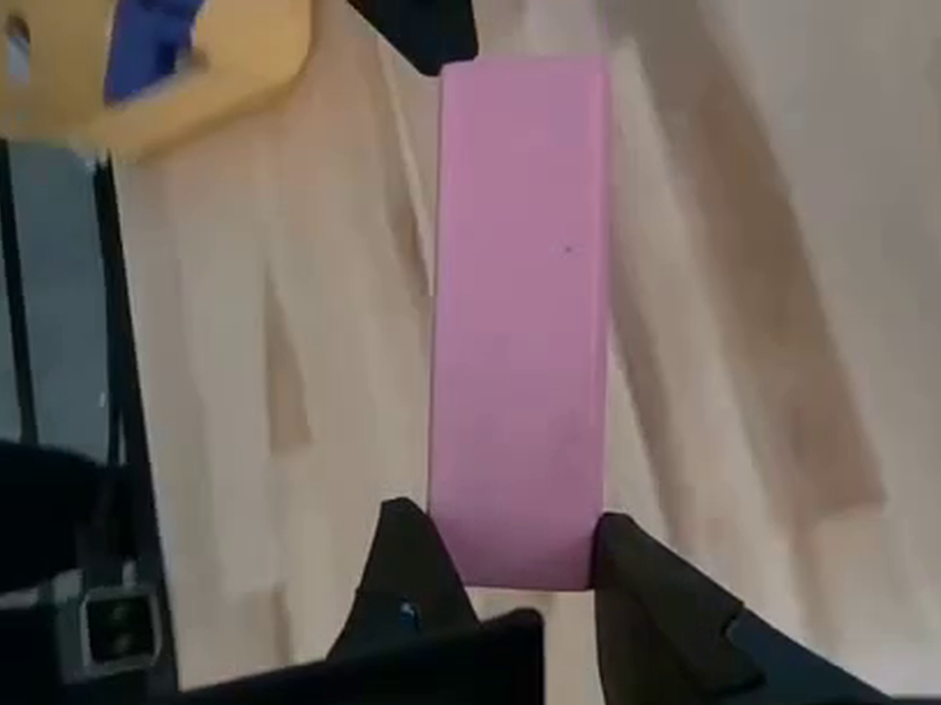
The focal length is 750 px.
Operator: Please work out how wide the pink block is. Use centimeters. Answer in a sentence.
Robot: It measures about 2.4 cm.
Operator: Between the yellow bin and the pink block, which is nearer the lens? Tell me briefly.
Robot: Looks like the pink block.
